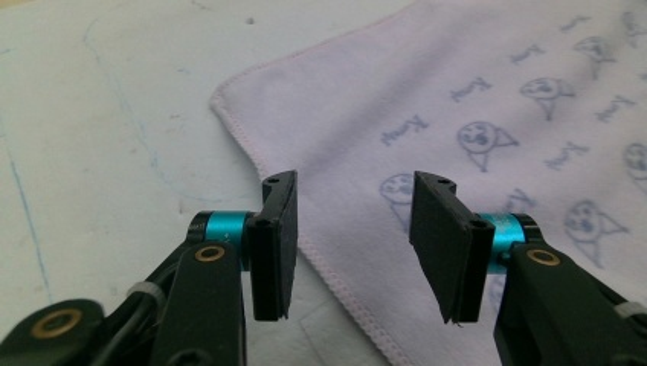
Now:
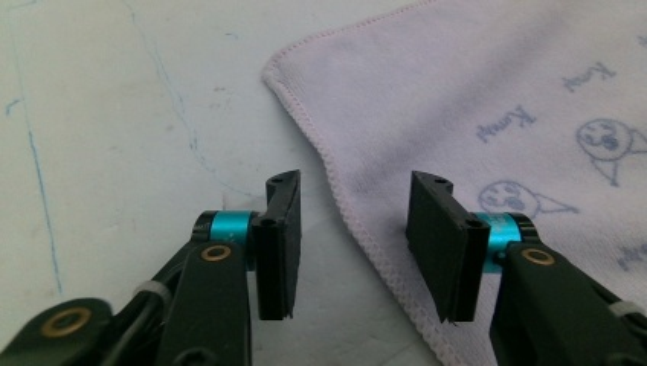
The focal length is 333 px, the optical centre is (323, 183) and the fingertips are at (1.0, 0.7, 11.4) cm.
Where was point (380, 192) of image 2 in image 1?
[303, 190]
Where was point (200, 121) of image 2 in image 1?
[159, 143]
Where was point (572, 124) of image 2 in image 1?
[456, 126]
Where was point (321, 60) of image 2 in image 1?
[257, 88]
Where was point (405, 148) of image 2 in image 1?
[323, 154]
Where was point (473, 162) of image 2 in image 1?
[378, 161]
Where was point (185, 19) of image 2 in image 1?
[143, 59]
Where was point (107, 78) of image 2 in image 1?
[77, 113]
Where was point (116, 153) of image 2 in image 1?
[89, 174]
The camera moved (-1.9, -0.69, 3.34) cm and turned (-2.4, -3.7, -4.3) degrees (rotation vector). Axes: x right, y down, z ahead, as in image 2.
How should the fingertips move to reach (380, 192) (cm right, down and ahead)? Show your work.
Same point in image 1: (303, 190)
Lens distortion: small
With the camera's turn undone = (303, 190) rotated by (2.4, 3.7, 4.3) degrees = (325, 175)
Shift in x = 325 - 380 = -55 px
Pixels from centre = 325 - 323 = 2 px
Depth = (focal length · move right - pixels from centre · move ahead) / shift = (333 · (-1.9) - 2 · 3.34) / (-55) = (-632.7 - 6.68) / (-55) = -639.38 / (-55) = 11.6 cm
Right of the camera = (x - centre x) · depth / focal length = (380 - 323) · 11.6 / 333 = 2.0 cm
Down from the camera = (y - centre y) · depth / focal length = (192 - 183) · 11.6 / 333 = 0.3 cm
Offset = (right, down, depth) - fingertips = (2.0, 0.3, 11.6) - (1.0, 0.7, 11.4) = (1.0, -0.4, 0.2) cm
If I closed now, would that point be between the fingertips? yes
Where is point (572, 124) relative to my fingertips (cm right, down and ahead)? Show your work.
Same point in image 1: (456, 126)
Lens distortion: small
With the camera's turn undone = (456, 126) rotated by (2.4, 3.7, 4.3) degrees = (487, 121)
Shift in x = 487 - 572 = -85 px
Pixels from centre = 487 - 323 = 164 px
Depth = (focal length · move right - pixels from centre · move ahead) / shift = (333 · (-1.9) - 164 · 3.34) / (-85) = (-632.7 - 547.76) / (-85) = -1180.46 / (-85) = 13.9 cm
Right of the camera = (x - centre x) · depth / focal length = (572 - 323) · 13.9 / 333 = 10.4 cm
Down from the camera = (y - centre y) · depth / focal length = (124 - 183) · 13.9 / 333 = -2.5 cm
Offset = (right, down, depth) - fingertips = (10.4, -2.5, 13.9) - (1.0, 0.7, 11.4) = (9.4, -3.2, 2.5) cm
If I closed now, would that point be between the fingertips? no
